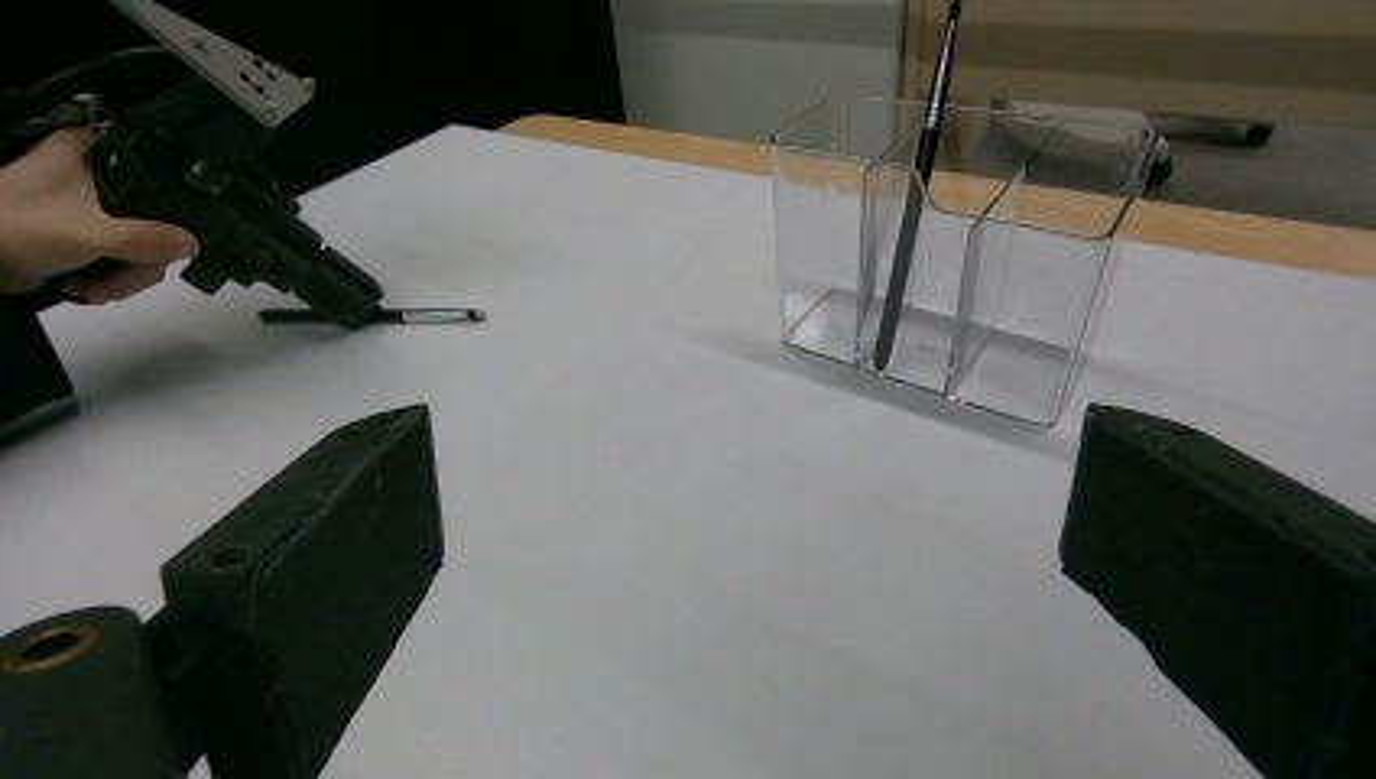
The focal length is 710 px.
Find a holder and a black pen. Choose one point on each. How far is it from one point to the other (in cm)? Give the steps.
Holder: at (1030, 193), depth ≈ 28.6 cm
Black pen: at (897, 280), depth ≈ 28.0 cm
Offset in the image plane ≈ 6.7 cm
Depth offset = 28.6 − 28.0 = 0.6 cm
Distance = √(offset in the image plane² + depth offset²) = √(6.7² + 0.6²) = 6.7 cm
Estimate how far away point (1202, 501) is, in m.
0.074
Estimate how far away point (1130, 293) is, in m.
0.341
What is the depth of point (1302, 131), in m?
1.737
